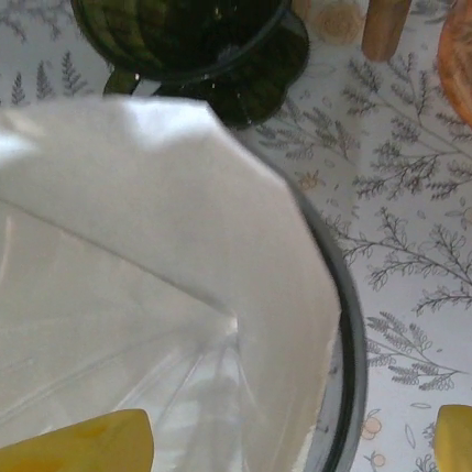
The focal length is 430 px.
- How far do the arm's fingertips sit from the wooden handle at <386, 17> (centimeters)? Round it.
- 19 cm.
